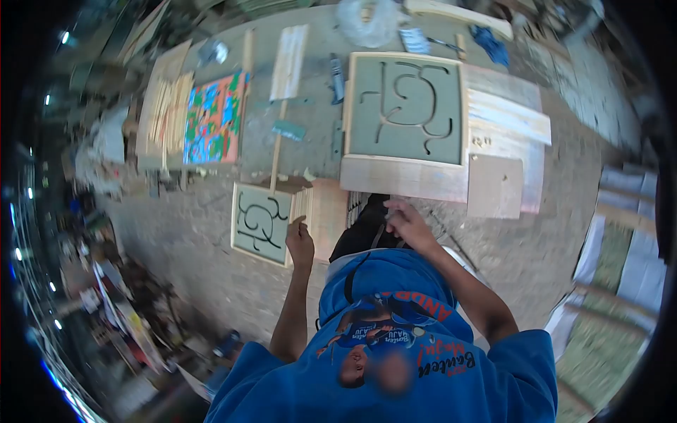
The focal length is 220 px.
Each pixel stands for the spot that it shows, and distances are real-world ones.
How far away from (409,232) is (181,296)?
2.576m

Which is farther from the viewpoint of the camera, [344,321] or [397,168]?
[397,168]

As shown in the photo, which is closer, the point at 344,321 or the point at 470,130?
the point at 344,321

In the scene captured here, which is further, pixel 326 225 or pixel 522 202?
pixel 326 225

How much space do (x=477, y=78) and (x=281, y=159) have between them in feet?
1.962

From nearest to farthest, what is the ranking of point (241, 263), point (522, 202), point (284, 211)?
point (522, 202)
point (284, 211)
point (241, 263)

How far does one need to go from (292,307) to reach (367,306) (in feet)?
0.702

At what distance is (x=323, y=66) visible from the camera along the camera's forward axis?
511mm

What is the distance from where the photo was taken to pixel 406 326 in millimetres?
232

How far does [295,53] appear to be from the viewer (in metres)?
0.507

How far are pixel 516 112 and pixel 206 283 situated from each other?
96.57 inches

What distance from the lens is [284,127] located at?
552mm

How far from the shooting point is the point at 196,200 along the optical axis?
5.126ft

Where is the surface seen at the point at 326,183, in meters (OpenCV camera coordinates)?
(-0.075, -0.120, 0.939)

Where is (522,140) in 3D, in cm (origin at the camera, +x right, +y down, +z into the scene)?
(49.0, -19.2, 41.4)

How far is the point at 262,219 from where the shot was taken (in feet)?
2.711

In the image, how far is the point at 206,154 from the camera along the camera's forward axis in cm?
60.4

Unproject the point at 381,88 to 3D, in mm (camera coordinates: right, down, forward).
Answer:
(97, -310, 482)

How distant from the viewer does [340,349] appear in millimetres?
212

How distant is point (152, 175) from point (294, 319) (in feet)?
4.975

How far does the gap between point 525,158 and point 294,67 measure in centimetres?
70.6

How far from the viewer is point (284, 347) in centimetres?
36.8

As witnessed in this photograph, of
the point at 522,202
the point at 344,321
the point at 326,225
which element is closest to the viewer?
the point at 344,321
